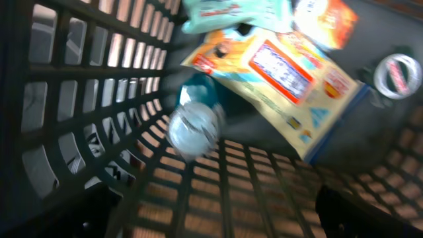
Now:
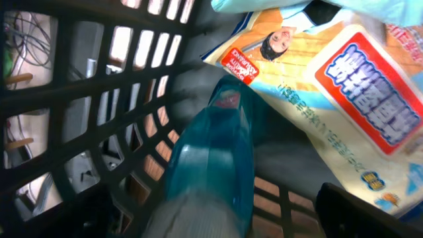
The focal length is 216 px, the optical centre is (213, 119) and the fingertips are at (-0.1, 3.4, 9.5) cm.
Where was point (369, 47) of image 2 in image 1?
[273, 46]
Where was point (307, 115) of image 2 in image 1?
[247, 87]
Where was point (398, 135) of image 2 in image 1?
[299, 92]
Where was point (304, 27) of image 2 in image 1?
[236, 38]
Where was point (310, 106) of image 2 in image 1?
[248, 81]
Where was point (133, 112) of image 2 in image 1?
[133, 100]
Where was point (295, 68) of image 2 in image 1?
[236, 61]
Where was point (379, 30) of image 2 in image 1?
[276, 36]
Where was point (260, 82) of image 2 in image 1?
[217, 71]
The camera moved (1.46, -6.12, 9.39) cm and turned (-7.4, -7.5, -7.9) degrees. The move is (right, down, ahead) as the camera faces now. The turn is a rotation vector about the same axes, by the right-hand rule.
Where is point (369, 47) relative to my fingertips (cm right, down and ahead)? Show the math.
In image 1: (273, 46)
Lens distortion: small
With the camera's turn undone = (273, 46) rotated by (7.4, 7.5, 7.9) degrees = (322, 21)
Disparity in x = 322 - 369 = -47 px
Pixels from centre = 322 - 213 = 109 px
Depth = (focal length · move right - pixels from centre · move ahead) / disparity = (216 · 1.46 - 109 · 9.39) / (-47) = (315.36 - 1023.51) / (-47) = -708.15 / (-47) = 15.1 cm
Right of the camera ≈ 11.1 cm
Down from the camera ≈ -5.0 cm
Offset = (right, down, depth) - fingertips = (11.1, -5.0, 15.1) - (-0.1, 3.4, 9.5) = (11.2, -8.4, 5.6) cm
Between the fingers? no
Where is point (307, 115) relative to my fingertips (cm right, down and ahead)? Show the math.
In image 1: (247, 87)
Lens distortion: small
With the camera's turn undone = (247, 87) rotated by (7.4, 7.5, 7.9) degrees = (284, 64)
Disparity in y = 64 - 115 = -51 px
Pixels from centre = 64 - 119 = -55 px
Depth = (focal length · move down - pixels from centre · move ahead) / disparity = (216 · (-6.12) - (-55) · 9.39) / (-51) = (-1321.92 - (-516.45)) / (-51) = -805.47 / (-51) = 15.8 cm
Right of the camera = (x - centre x) · depth / focal length = (307 - 213) · 15.8 / 216 = 6.9 cm
Down from the camera = (y - centre y) · depth / focal length = (115 - 119) · 15.8 / 216 = -0.3 cm
Offset = (right, down, depth) - fingertips = (6.9, -0.3, 15.8) - (-0.1, 3.4, 9.5) = (7.0, -3.7, 6.3) cm
Between the fingers? no
